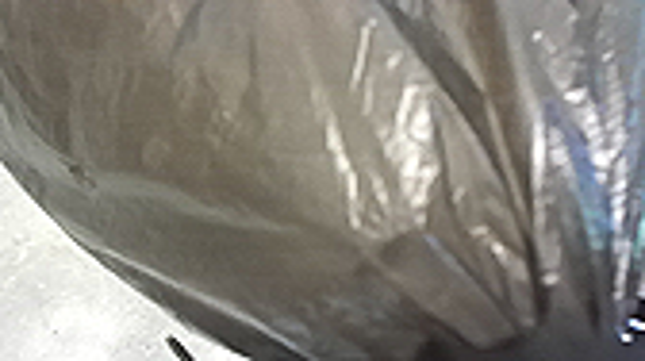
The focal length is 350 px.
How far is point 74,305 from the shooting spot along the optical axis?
0.655 meters

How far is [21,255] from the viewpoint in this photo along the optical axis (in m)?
0.660

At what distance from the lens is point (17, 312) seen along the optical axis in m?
0.670

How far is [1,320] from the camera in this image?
2.174ft

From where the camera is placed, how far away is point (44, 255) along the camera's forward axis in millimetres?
675

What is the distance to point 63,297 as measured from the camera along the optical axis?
672 millimetres

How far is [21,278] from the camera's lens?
0.664m
